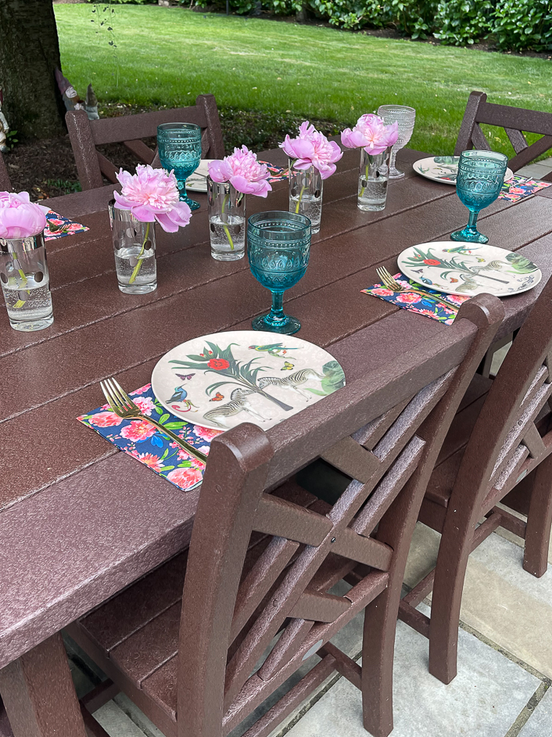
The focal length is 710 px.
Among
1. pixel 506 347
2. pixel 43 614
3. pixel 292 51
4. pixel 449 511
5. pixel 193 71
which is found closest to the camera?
pixel 43 614

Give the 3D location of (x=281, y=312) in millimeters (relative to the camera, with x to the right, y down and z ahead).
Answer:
(11, -104, 1311)

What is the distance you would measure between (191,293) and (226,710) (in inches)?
30.6

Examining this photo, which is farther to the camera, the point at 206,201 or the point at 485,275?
the point at 206,201

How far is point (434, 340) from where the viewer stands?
85cm

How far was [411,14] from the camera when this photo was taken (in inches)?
470

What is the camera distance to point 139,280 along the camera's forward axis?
55.6 inches

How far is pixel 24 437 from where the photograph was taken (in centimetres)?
97

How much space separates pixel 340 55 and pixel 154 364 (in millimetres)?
9825

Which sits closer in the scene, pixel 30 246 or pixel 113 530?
pixel 113 530

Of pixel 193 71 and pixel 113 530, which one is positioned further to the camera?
pixel 193 71

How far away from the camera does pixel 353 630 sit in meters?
1.61

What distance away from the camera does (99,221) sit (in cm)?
176

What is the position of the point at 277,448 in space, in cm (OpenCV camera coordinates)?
(0, 7, 64)

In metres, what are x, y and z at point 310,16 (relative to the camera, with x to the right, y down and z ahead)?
(0.64, -6.63, 13.38)

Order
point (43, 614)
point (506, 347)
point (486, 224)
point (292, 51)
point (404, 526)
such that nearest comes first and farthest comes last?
1. point (43, 614)
2. point (404, 526)
3. point (486, 224)
4. point (506, 347)
5. point (292, 51)

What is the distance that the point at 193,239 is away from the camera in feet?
5.59

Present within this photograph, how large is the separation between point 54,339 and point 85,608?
587 millimetres

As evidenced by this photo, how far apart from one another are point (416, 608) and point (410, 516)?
2.13ft

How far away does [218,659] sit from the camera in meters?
0.83

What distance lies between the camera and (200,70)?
8.13 metres

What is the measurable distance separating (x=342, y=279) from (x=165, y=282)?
375 millimetres

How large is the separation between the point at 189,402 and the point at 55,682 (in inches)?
15.8
